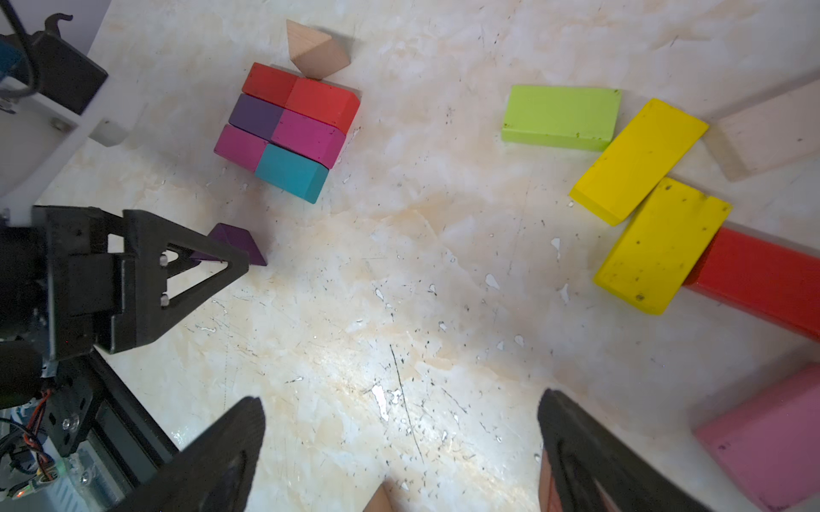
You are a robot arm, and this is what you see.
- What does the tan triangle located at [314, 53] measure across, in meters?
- About 0.050 m.
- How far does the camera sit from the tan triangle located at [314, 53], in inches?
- About 9.3 in.
